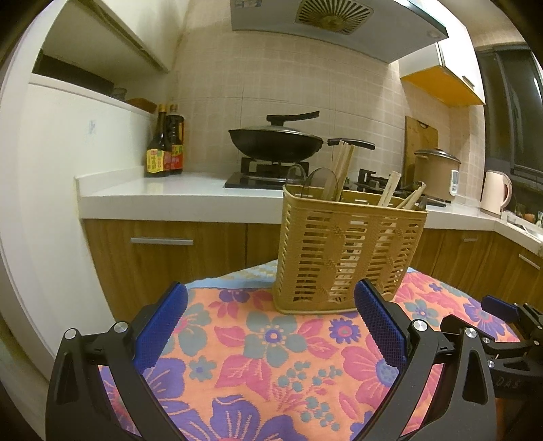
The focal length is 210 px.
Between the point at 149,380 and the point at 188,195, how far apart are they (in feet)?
0.991

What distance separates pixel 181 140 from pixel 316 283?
780 mm

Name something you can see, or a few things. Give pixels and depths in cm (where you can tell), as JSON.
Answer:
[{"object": "kettle", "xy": [494, 193]}, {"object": "black wok", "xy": [275, 142], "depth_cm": 55.2}, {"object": "flower-patterned tablecloth", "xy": [272, 343], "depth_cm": 19.7}, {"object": "tan slatted utensil basket", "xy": [346, 254], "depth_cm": 21.7}, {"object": "white kitchen counter", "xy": [163, 193], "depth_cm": 35.5}, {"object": "rice cooker", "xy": [438, 173], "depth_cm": 72.8}]

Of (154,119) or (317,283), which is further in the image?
(154,119)

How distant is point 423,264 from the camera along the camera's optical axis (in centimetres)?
51.7

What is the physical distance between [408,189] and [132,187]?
4.024 ft

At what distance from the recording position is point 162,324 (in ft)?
0.243

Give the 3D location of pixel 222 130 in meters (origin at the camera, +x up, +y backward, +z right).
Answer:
(0.435, -0.865, -0.220)

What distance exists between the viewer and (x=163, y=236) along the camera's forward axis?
38.1cm

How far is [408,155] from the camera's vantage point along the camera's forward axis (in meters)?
0.964

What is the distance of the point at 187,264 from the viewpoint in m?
0.412

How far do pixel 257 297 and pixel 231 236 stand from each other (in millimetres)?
163

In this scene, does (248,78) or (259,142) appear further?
(248,78)

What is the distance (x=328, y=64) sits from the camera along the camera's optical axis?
805mm

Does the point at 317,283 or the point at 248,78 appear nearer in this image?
the point at 317,283

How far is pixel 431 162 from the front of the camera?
2.440ft

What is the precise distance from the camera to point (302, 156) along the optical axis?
638 mm

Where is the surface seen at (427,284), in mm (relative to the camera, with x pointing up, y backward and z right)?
(-112, -301, 296)
